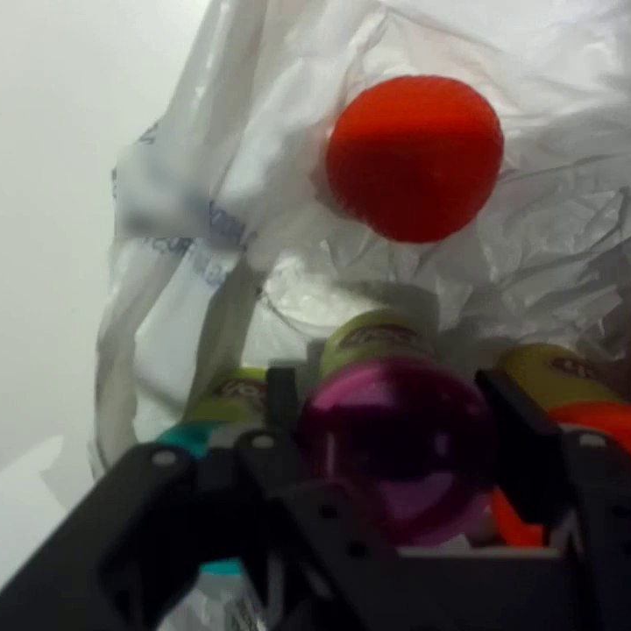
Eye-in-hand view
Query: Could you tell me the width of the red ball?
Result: 43 mm
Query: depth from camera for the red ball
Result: 157 mm
